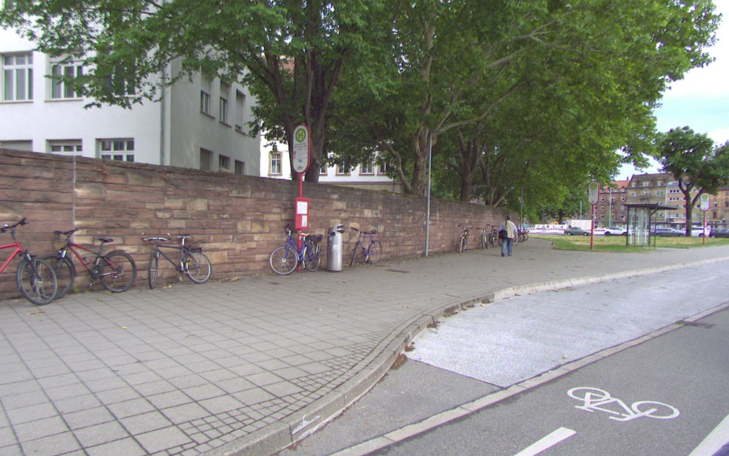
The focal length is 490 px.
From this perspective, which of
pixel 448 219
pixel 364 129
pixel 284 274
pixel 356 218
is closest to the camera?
pixel 284 274

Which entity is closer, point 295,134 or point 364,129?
point 295,134

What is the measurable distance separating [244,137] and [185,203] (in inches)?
667

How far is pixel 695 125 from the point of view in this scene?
52027 mm

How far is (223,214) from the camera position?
10433mm

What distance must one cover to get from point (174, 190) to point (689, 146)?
2216 inches

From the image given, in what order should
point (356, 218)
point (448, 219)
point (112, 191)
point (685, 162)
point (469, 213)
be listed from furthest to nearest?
point (685, 162) → point (469, 213) → point (448, 219) → point (356, 218) → point (112, 191)

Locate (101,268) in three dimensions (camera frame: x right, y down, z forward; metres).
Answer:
(-4.42, 0.65, 7.83)

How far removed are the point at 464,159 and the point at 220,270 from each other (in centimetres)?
2257

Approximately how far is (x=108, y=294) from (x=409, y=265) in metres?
8.88

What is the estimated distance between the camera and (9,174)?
700 centimetres

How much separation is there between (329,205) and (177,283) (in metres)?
5.38

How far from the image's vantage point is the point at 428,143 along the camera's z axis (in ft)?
67.7

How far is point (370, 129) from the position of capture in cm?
1842

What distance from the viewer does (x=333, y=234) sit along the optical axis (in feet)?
42.5

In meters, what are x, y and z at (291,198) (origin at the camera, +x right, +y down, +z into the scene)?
(-1.86, -0.70, 12.25)

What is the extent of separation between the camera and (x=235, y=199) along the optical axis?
10.7 metres

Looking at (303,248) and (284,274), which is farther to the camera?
(303,248)

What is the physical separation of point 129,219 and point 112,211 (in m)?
0.35

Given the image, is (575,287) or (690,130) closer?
(575,287)

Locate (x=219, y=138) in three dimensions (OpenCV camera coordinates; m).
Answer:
(-6.85, -4.06, 22.50)

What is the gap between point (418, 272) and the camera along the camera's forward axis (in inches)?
507

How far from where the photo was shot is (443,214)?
20.5 meters
